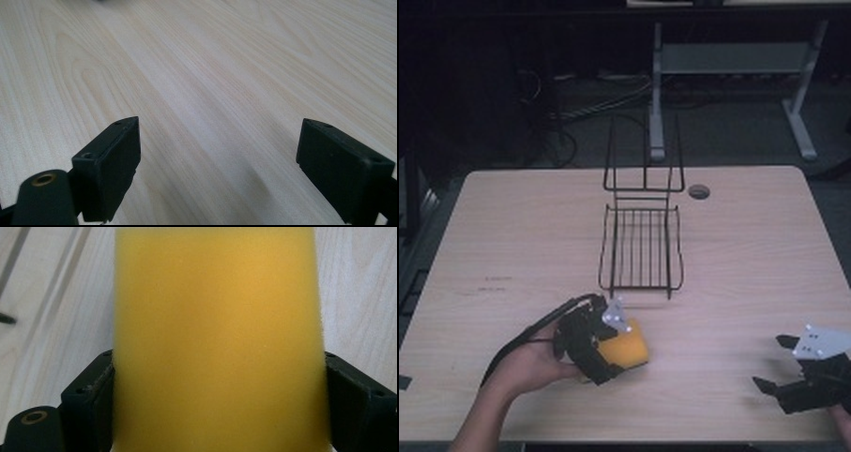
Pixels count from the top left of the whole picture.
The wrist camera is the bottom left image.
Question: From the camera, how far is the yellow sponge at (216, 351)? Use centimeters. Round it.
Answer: 8

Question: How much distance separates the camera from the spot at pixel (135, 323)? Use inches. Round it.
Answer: 3

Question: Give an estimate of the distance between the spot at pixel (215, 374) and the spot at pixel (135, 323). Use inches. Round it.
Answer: 1

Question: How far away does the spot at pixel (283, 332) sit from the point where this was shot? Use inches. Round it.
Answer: 3

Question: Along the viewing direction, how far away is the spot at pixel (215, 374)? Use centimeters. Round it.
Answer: 8

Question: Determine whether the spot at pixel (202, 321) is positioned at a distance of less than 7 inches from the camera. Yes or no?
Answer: Yes

